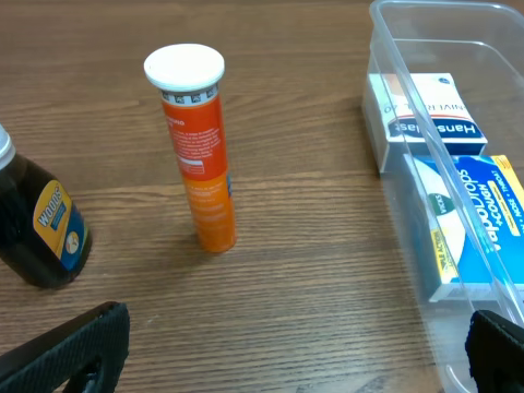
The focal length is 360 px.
Depth to the orange tube at pixel [182, 66], please. 15.4 cm
is the orange tube at pixel [182, 66] more right than the gripper fingers
(Y/N) N
